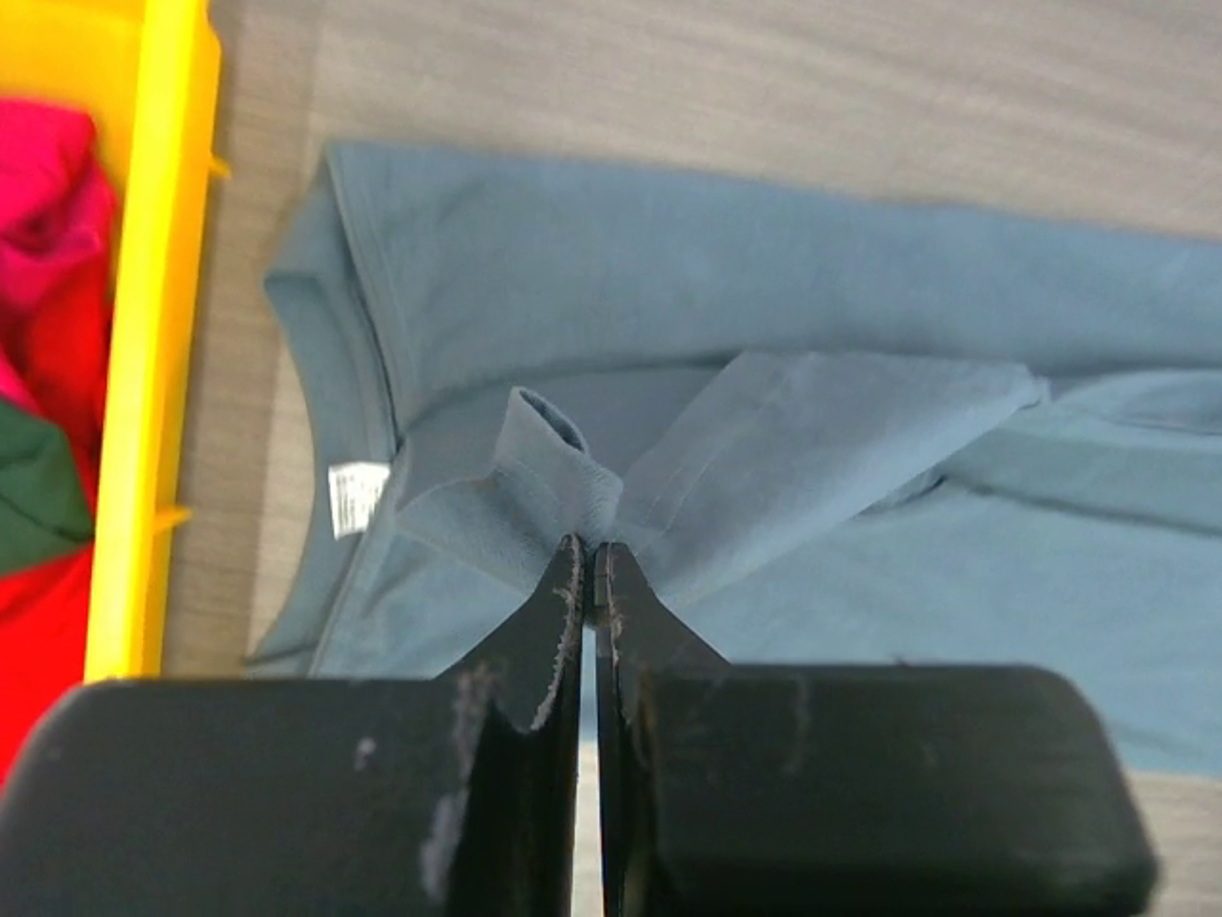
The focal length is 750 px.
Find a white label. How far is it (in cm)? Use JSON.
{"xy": [358, 482], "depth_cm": 29.3}
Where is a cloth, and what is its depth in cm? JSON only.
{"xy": [44, 511], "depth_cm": 24.6}
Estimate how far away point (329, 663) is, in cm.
29.8
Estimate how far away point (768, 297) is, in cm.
30.5
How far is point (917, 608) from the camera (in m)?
0.33
